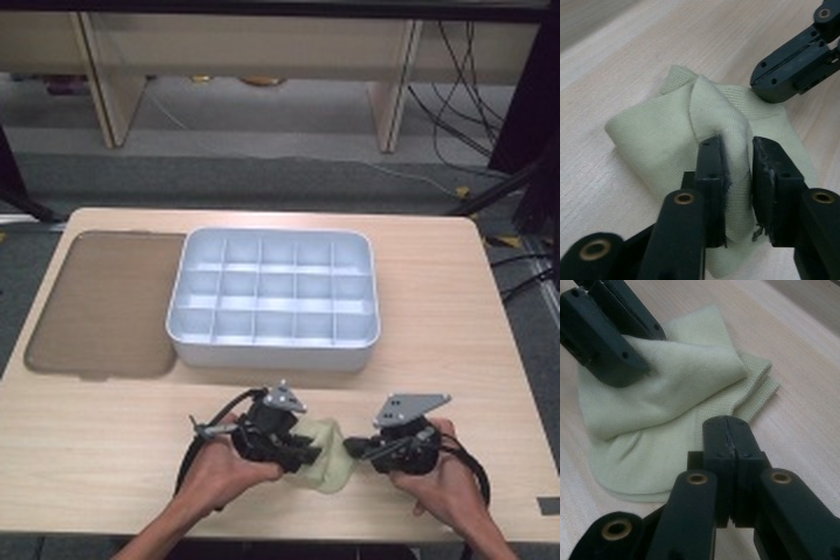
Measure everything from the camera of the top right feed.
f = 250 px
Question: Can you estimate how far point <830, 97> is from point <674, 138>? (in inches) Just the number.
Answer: 5.0

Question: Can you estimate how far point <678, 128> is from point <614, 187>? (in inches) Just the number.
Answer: 1.6

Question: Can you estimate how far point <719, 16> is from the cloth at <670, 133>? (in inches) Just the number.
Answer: 4.5

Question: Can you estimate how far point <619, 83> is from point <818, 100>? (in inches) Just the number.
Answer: 5.1

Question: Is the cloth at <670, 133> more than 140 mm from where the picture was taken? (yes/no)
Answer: No.

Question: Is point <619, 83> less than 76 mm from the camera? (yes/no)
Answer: No.

